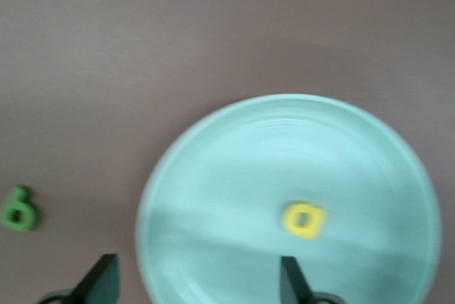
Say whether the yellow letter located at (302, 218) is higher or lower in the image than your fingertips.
The yellow letter located at (302, 218) is higher in the image.
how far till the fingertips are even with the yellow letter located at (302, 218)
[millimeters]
61 millimeters ahead.
